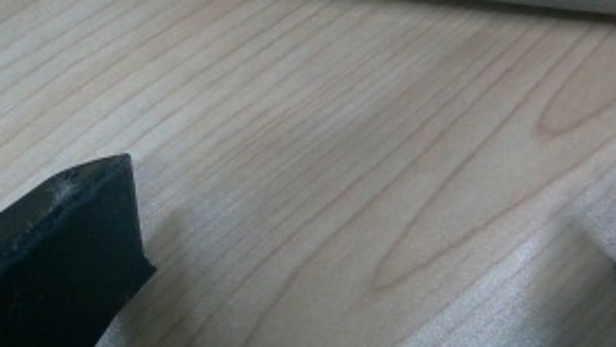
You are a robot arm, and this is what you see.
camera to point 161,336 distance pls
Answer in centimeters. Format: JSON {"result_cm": 9.4}
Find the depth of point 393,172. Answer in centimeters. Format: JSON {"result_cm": 10.6}
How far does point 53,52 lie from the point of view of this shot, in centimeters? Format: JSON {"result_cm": 12.1}
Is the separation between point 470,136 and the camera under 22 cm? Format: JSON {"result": true}
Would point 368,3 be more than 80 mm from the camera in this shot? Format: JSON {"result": true}
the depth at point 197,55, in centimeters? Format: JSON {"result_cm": 11.9}
